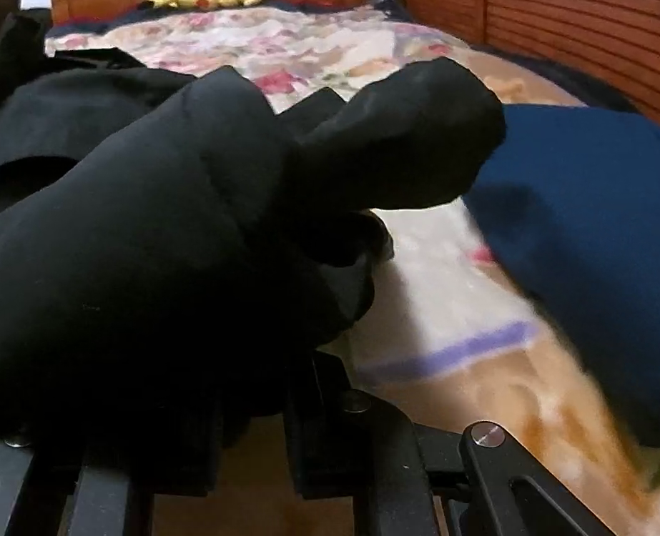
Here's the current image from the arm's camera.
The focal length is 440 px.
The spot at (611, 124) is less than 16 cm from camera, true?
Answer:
No.
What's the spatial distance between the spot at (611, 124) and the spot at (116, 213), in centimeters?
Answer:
~35 cm
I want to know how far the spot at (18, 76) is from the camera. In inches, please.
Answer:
That's 9 in.
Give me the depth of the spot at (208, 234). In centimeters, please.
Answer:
7 cm from the camera.
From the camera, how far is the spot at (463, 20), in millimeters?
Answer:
Its depth is about 1021 mm.
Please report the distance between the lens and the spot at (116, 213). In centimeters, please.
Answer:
The spot at (116, 213) sits about 7 cm away.
